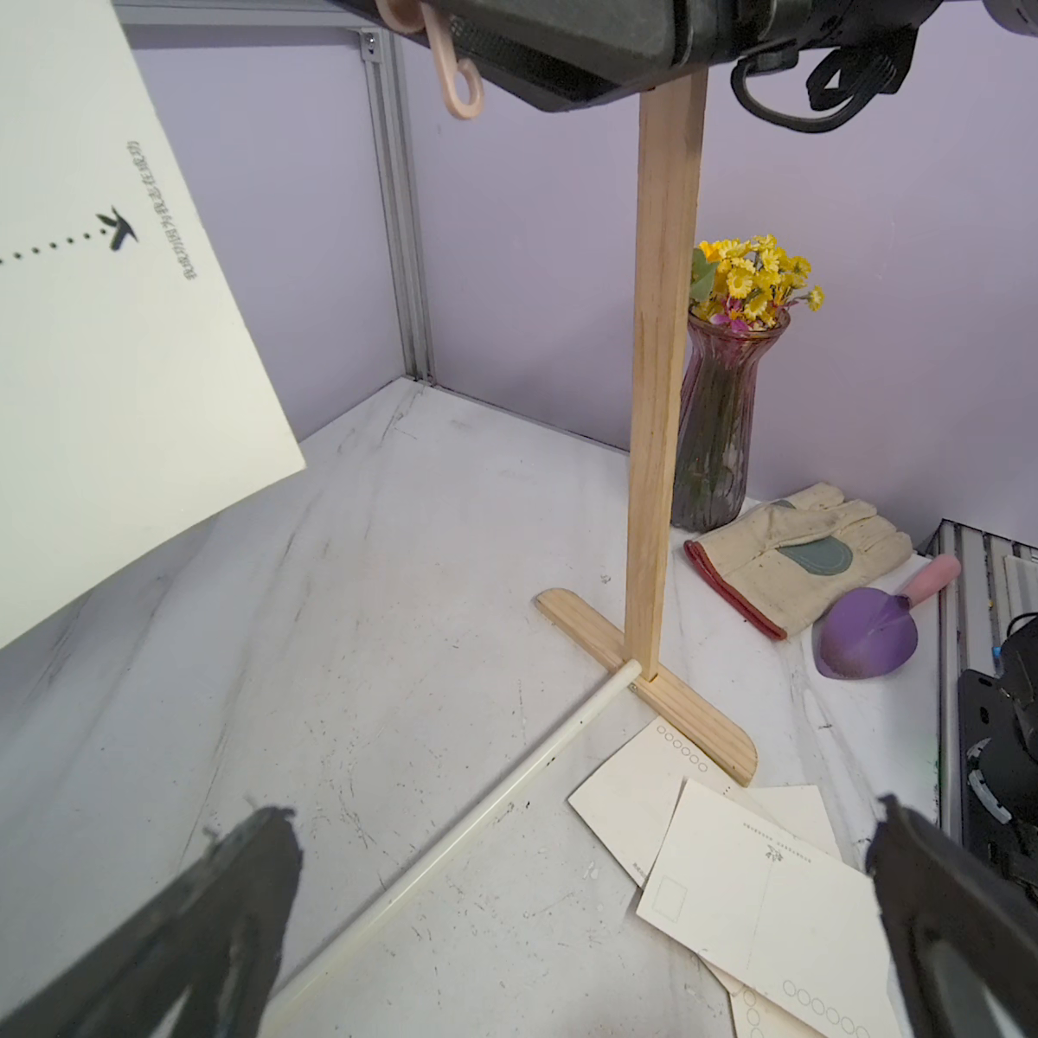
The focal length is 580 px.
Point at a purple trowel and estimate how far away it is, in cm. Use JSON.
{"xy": [869, 636], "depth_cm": 51.4}
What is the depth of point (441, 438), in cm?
72.0
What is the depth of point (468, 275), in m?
0.767
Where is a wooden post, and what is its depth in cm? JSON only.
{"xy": [673, 105], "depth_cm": 24.7}
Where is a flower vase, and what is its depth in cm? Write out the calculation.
Position in the image: (720, 383)
Edges: (718, 526), (737, 331)
Apparent size = sqrt((737 - 718)**2 + (526 - 331)**2) = 196 px
True size ~ 19.8 cm
Depth = focal length * true size / apparent size = 580 * 19.8 / 196 = 58.6 cm
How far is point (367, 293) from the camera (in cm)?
74.9
